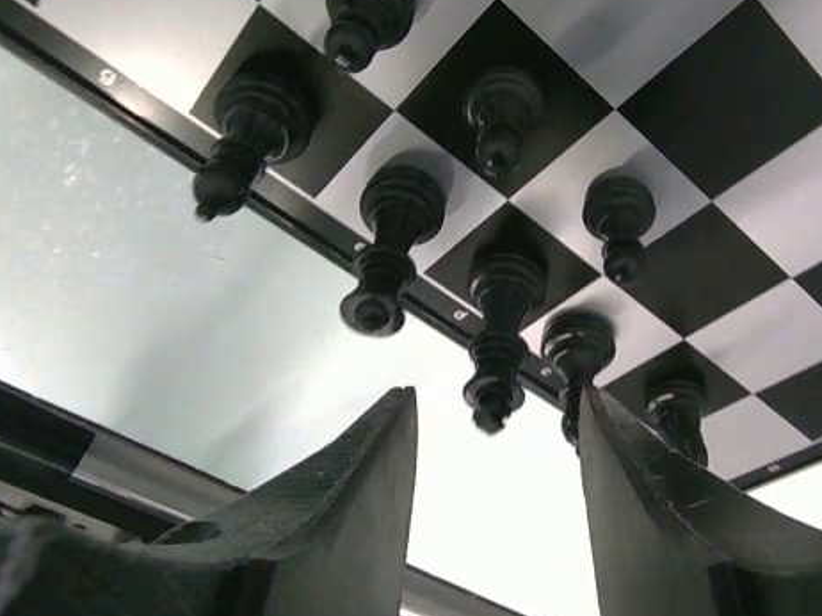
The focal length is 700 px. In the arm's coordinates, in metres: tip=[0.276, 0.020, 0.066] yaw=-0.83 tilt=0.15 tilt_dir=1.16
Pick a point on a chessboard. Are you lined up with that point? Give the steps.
Chessboard: at (821, 66)
Going straight down, the gripper lands at: (496, 398)
Offset right in the picture ~ 0.059 m
Offset up in the picture ~ 0.060 m
Picture right, in the arm's axes = (cos(yaw), sin(yaw)) = (cos(-0.83), sin(-0.83)) = (0.675, -0.738)
Picture up, in the arm's axes = (-sin(yaw), cos(yaw)) = (0.738, 0.675)
Move = offset right * picture right + offset up * picture up = 0.059 * (0.675, -0.738) + 0.060 * (0.738, 0.675) = (0.084, -0.003) m
Target = tip + move = (0.276, 0.020) + (0.084, -0.003) = (0.360, 0.017) m
Distance to move = sqrt(0.084**2 + (-0.003)**2) = 0.084 m
Lined up (within 0.02 m)? 0.084 >= 0.02, so no
